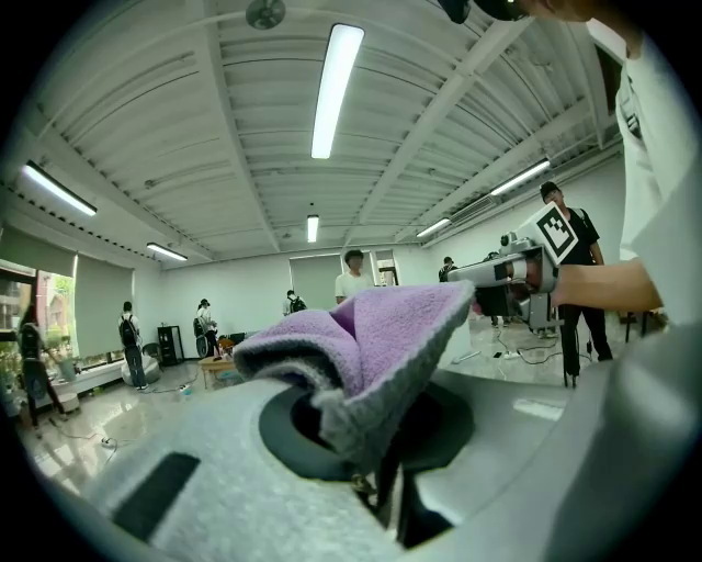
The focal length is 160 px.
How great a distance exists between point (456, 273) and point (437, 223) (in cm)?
436.9

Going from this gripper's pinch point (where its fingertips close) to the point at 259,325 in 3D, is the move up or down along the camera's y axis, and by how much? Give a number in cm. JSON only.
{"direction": "down", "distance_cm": 129.0}

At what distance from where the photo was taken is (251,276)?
13.909 ft

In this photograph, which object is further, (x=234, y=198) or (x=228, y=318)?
(x=228, y=318)

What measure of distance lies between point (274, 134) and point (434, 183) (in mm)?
2698

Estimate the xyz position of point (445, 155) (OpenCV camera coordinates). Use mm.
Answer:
(1310, -1793, 1940)

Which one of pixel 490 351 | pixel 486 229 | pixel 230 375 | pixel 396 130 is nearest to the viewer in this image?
pixel 396 130

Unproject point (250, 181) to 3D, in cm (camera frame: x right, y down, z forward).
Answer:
(-136.4, -123.0, 174.7)

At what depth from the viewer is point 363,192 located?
274.8cm

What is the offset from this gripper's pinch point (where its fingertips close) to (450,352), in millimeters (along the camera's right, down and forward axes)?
(1336, 1038, 1971)

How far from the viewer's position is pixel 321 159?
183.9 centimetres

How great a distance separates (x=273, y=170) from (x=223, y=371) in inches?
142.99

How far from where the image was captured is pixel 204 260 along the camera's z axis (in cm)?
368.8

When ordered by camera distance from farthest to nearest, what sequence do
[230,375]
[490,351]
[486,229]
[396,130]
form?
[486,229], [230,375], [490,351], [396,130]

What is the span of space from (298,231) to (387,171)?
221.7 centimetres

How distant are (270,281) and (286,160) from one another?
350.1 cm

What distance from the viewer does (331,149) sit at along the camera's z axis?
1.71 metres

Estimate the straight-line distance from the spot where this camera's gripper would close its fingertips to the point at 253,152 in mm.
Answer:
2309

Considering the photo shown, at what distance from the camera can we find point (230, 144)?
107.7cm

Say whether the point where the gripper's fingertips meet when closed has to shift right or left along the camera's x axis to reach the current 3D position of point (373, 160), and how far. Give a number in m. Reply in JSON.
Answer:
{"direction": "right", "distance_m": 0.224}

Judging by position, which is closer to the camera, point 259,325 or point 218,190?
point 218,190

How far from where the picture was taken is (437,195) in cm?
312.7

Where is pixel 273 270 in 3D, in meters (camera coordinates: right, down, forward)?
(-2.391, -0.189, 4.481)

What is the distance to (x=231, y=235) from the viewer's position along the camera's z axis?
3164 mm

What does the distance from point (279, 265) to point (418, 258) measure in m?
4.66

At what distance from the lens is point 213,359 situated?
2.20 meters

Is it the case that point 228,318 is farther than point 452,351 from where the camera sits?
Yes
